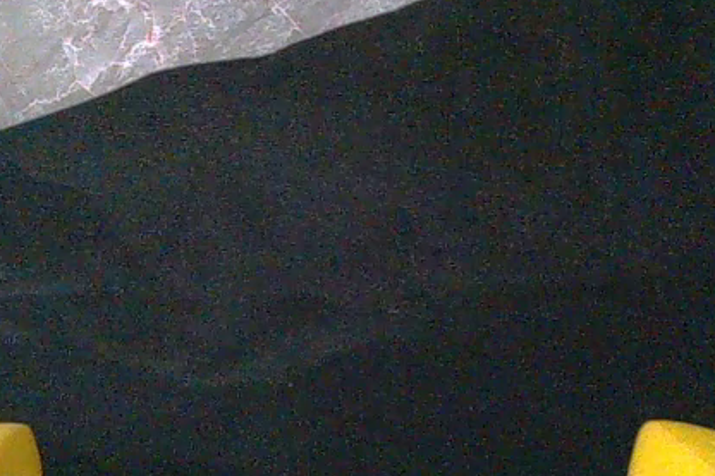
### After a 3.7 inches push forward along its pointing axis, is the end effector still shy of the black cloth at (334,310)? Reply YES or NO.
NO

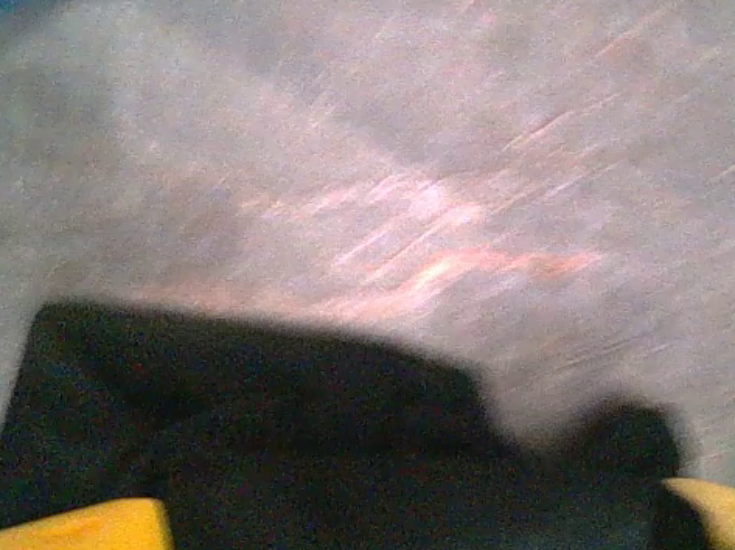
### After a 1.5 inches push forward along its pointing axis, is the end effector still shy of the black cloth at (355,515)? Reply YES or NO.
YES

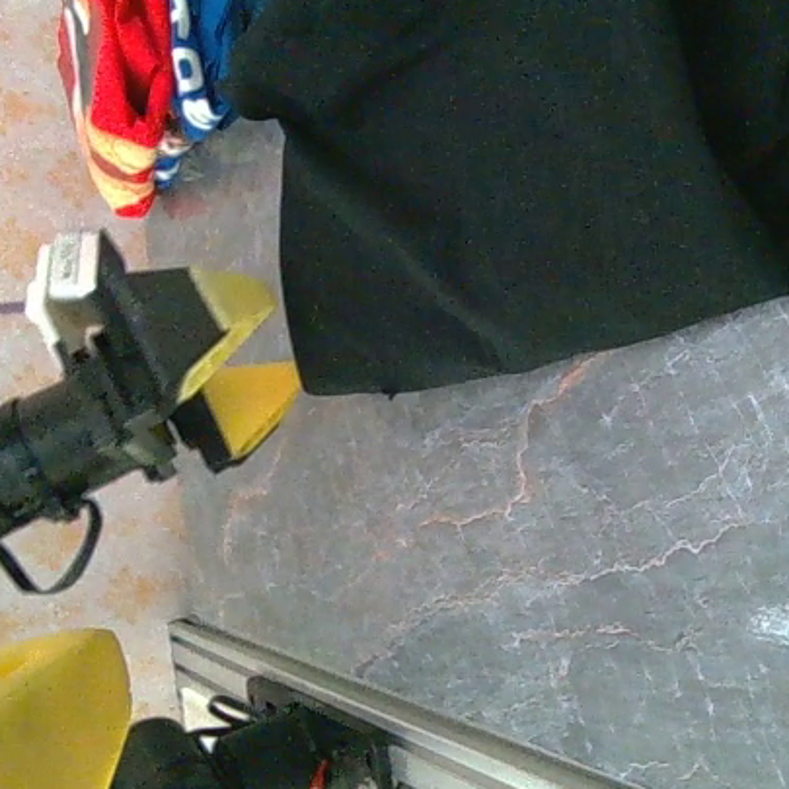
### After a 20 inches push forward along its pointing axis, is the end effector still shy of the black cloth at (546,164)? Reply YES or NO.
NO

